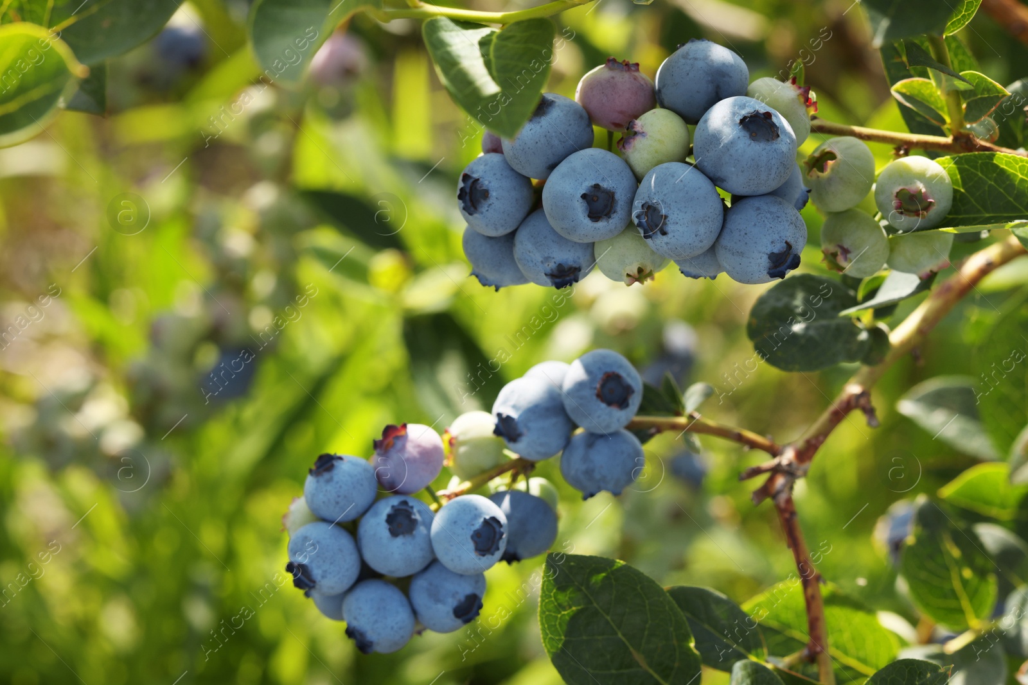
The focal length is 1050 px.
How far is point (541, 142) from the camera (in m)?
0.153
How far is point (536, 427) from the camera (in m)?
0.174
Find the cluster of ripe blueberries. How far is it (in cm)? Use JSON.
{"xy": [683, 192], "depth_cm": 14.5}
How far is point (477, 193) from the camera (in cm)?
15.7
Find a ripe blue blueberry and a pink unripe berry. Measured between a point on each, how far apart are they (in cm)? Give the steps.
Ripe blue blueberry: pixel (744, 147), depth ~ 14.4 cm
Pink unripe berry: pixel (615, 94), depth ~ 15.5 cm
Gap in the image plane ~ 1.9 cm
Depth gap = 15.5 - 14.4 = 1.1 cm
Distance = sqrt(gap in the image plane**2 + depth gap**2) = sqrt(1.9**2 + 1.1**2) = 2.2 cm
